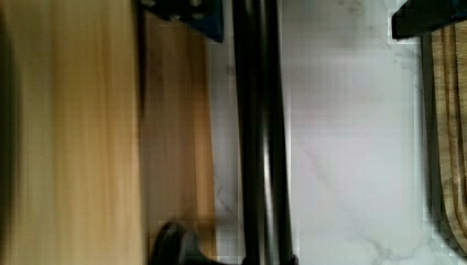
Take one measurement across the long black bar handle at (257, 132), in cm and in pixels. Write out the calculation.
Physical span ≈ 1.9 cm
Edges: (240, 133), (283, 131)
Apparent span = √((283 - 240)² + (133 - 131)²) = 43 px
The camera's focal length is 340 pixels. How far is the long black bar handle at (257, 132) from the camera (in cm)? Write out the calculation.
Distance = focal length · physical span / apparent span = 340 · 1.9 / 43 = 15.0 cm
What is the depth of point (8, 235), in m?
0.117
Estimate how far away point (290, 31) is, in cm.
24.1
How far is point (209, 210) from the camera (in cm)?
23.3
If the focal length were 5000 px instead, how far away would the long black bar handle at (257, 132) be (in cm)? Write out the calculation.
Distance = focal length · physical span / apparent span = 5000 · 1.9 / 43 = 220.9 cm
